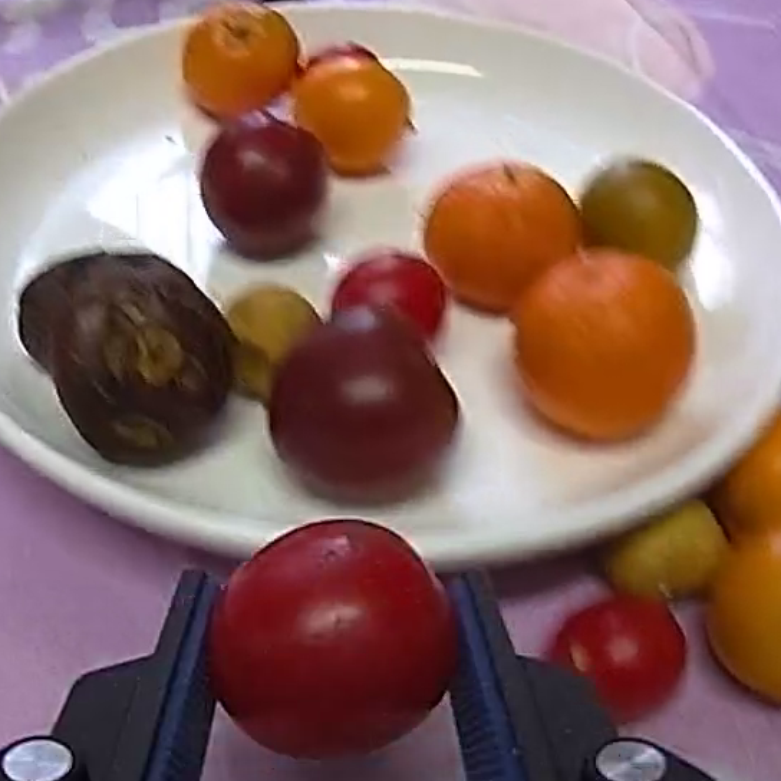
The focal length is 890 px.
Prompt: Counting items across the picture from one side, which side, right or left, should you count from for the red tomato at 330,638 to be counted before the yellow-green fruit at 666,560?
Response: left

Prompt: If x-coordinates increased from the right edge toward the left edge, would the yellow-green fruit at 666,560 have a lower x-coordinate than the red tomato at 330,638?
Response: yes

Prompt: Suppose a lens blur is added that grows stronger with distance from the camera. Which of the yellow-green fruit at 666,560 or the red tomato at 330,638 would be less blurred?
Response: the red tomato

Prompt: If the arm reached for the image centre instead of the white plate at 92,158, which way would it be off from the white plate at 92,158, right or left?
Response: right

